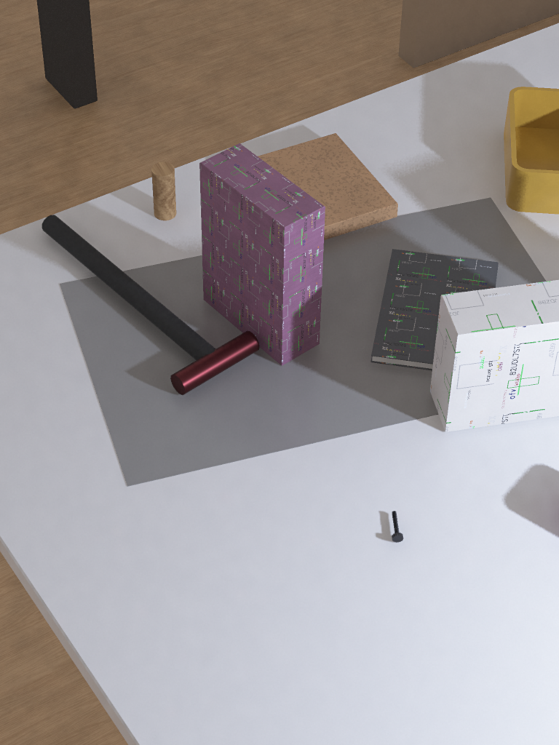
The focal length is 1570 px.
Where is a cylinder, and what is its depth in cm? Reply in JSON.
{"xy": [164, 190], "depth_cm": 195.6}
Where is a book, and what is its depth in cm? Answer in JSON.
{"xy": [421, 303], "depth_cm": 186.9}
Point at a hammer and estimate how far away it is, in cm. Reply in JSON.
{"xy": [156, 313], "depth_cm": 183.2}
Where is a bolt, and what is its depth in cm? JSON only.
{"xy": [397, 535], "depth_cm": 161.8}
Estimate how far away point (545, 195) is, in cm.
198.9
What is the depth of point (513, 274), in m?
1.924
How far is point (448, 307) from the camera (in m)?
1.660
